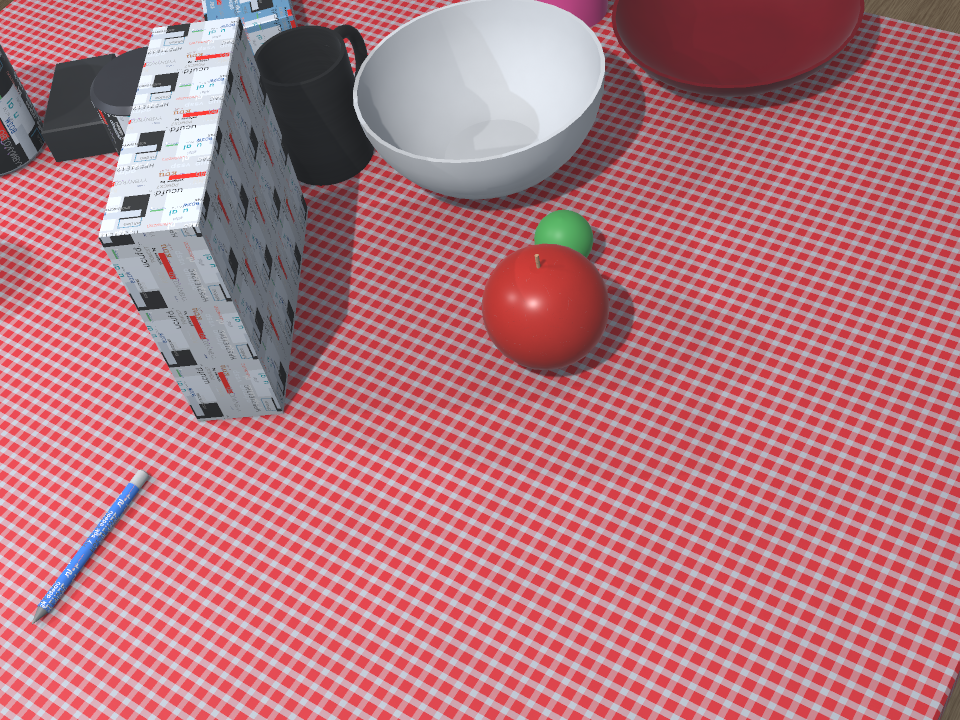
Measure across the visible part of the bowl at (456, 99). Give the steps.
Physical size ≈ 17.7 cm
Opposite edges: (353, 99), (600, 99)
Size in the image = 600 - 353 = 247 px
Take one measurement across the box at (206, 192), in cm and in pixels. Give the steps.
Physical size ≈ 23.9 cm
Opposite edges: (182, 392), (228, 18)
Size in the image = √((228 - 182)² + (392 - 18)²) = 377 px
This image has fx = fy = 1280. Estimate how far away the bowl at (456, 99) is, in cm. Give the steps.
Distance from the camera = focal length · physical size / size in the image = 1280 · 17.7 / 247 = 91.7 cm
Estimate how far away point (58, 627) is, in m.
0.757
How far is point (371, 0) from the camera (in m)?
1.108
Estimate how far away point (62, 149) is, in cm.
102.2
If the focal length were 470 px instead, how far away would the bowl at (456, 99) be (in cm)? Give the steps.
Distance from the camera = focal length · physical size / size in the image = 470 · 17.7 / 247 = 33.7 cm
